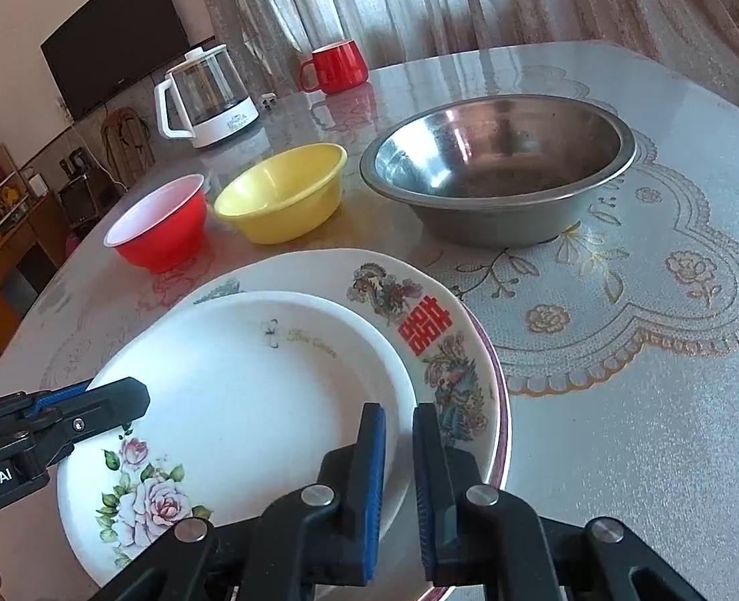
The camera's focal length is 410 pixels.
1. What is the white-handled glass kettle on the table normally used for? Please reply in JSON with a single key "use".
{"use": "boiling water or brewing tea"}
2. Q: distance between the round table @ (x=706, y=373) and the steel bowl @ (x=500, y=168) (inches)?
About 7.9 inches apart.
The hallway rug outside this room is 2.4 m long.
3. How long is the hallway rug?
2.4 m
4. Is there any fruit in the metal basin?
No, there isn't.
5. The red mug @ (x=336, y=68) and the white rose plate @ (x=247, y=407): which one is nearer to the camera?
The white rose plate is the nearer one.
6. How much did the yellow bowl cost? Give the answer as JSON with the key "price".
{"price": "can't tell from the photo"}
7. What's the extra depth of the steel bowl @ (x=500, y=168) beyond the larger patterned plate @ (x=439, y=334) (inches)?
The gap is 4.9 inches.
8. Compare the depth of the red bowl @ (x=163, y=227) and the round table @ (x=706, y=373); which is closer to the camera?
Looks like the round table.
